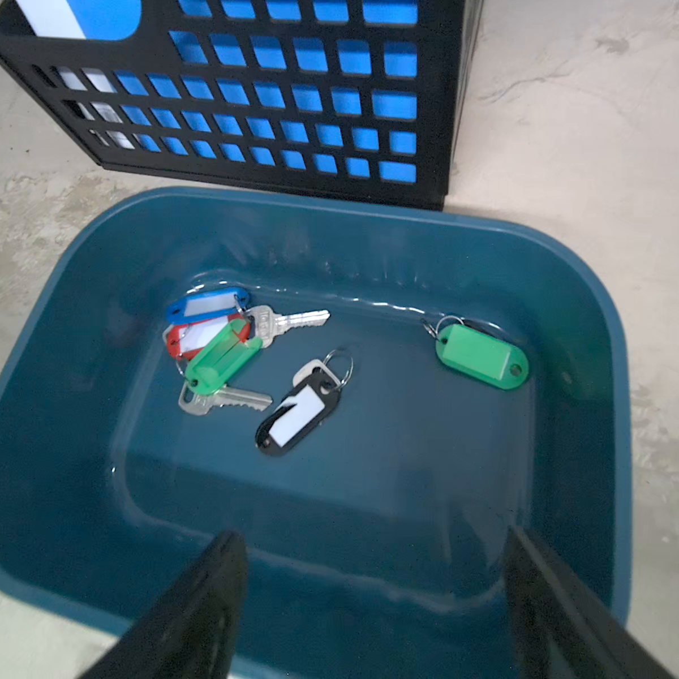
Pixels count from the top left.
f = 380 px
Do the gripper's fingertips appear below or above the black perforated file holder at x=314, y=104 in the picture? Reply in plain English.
In the picture, the gripper's fingertips are below the black perforated file holder at x=314, y=104.
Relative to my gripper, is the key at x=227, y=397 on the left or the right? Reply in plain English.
To line up with the key at x=227, y=397, the gripper must shift left.
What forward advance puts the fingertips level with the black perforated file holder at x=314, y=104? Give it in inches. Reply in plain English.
Looking down the gripper's axis, the fingertips are behind the black perforated file holder at x=314, y=104 by 7 inches.
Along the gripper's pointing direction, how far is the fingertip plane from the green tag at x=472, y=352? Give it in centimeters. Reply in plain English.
Only counting the approach direction, the green tag at x=472, y=352 is forward of the fingertip plane by 12 centimeters.
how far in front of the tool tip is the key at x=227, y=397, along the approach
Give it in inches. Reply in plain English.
Projected onto the approach axis, the distance from the fingertips to the key at x=227, y=397 comes to 5 inches.
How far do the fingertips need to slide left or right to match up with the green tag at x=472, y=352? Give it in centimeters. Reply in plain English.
Seen from the wrist camera, the green tag at x=472, y=352 is offset from the fingertips by 5 centimeters right.
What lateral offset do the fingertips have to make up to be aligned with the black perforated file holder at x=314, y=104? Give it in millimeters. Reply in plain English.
The side-to-side move that centers the gripper on the black perforated file holder at x=314, y=104 is 33 millimeters left.
